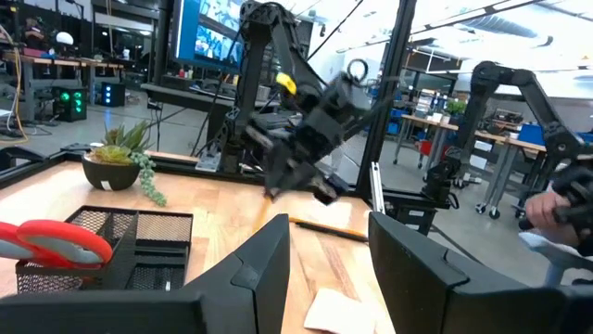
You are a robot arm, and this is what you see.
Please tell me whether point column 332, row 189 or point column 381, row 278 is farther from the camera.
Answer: Point column 332, row 189
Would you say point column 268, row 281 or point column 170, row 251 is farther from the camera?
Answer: Point column 170, row 251
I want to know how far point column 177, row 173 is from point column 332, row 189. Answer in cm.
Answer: ~44.6 centimeters
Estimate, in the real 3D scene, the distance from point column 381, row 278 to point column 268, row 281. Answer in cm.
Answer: ~4.2 centimeters
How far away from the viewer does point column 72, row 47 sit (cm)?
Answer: ~355.9 centimeters
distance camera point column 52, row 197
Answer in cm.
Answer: ~50.9 centimeters
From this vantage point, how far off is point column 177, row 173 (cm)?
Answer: ~73.3 centimeters
